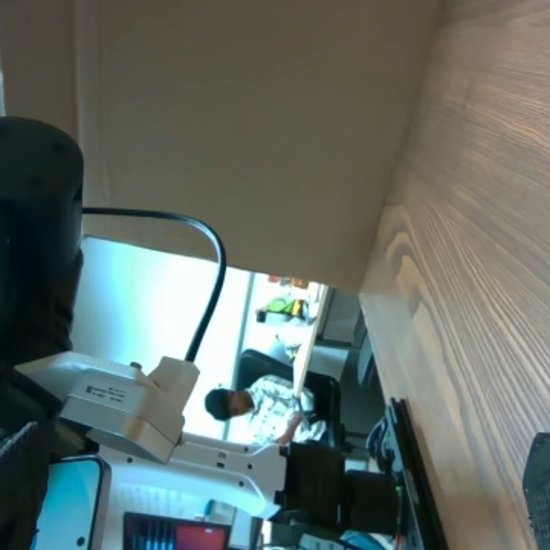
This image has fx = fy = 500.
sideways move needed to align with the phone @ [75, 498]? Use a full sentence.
Compared with the fingertips, the phone @ [75, 498] sits off to the side by 9.4 cm to the left.
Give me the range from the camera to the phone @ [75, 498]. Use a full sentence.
The range from the camera to the phone @ [75, 498] is 21.8 cm.
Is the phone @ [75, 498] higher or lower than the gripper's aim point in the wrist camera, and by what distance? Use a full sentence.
In the wrist camera image, the vertical offset of the phone @ [75, 498] from the gripper's pointing line is 11.0 cm down.
